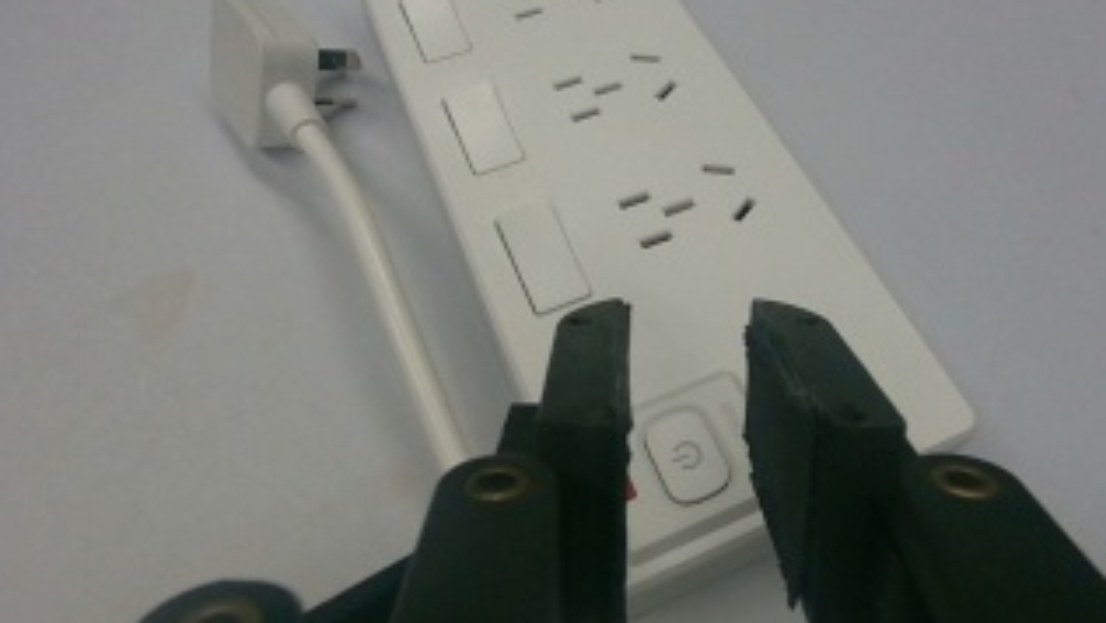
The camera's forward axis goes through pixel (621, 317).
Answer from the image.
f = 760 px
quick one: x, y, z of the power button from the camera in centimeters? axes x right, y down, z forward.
1.3, 2.7, 14.9
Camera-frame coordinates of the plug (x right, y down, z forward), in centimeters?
-9.1, -6.8, 19.6
